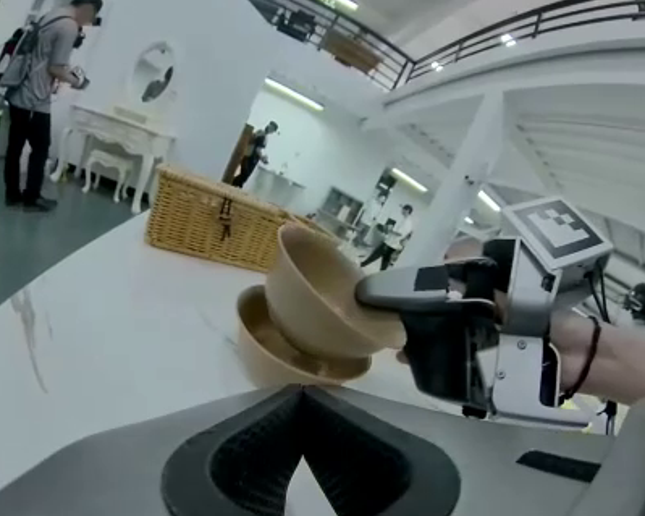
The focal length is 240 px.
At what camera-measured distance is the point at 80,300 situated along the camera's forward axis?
0.14 m

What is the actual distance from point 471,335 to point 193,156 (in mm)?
2585

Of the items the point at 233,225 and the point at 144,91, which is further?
the point at 144,91

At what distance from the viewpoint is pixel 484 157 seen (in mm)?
1740

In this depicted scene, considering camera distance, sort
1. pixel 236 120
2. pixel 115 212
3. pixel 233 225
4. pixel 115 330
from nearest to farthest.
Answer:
pixel 115 330, pixel 233 225, pixel 115 212, pixel 236 120

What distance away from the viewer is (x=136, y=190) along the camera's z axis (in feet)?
5.73

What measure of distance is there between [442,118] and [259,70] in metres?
2.26

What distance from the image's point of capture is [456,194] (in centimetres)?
179.8

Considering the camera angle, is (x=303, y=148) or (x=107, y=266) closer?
(x=107, y=266)

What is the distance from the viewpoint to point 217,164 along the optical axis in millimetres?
2210

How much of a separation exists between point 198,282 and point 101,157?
236.0cm

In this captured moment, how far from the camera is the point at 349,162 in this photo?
15.285ft

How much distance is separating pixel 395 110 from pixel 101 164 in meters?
3.82

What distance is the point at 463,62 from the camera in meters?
2.00

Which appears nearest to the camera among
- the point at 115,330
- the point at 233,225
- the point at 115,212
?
the point at 115,330

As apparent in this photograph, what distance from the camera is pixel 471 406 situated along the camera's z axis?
0.16m

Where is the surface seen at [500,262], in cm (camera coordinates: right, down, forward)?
(12.5, 0.3, 15.5)

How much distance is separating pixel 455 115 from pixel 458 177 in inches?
51.59

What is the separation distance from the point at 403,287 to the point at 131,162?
2443 millimetres

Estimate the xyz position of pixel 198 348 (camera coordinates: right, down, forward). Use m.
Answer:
(-0.097, 0.072, 0.170)

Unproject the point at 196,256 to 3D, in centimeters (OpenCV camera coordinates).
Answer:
(-17.0, -0.3, 30.4)

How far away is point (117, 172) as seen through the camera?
1743mm

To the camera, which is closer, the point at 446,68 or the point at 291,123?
the point at 446,68
